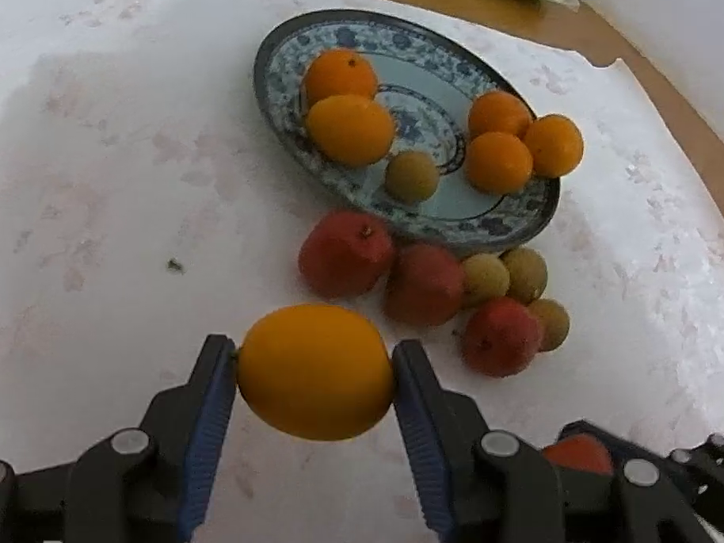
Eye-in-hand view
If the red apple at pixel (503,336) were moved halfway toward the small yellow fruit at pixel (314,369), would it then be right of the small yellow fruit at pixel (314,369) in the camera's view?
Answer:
yes
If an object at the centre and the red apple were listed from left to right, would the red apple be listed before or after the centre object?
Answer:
after
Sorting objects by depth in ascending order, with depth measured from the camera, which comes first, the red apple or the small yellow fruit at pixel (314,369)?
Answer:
the small yellow fruit
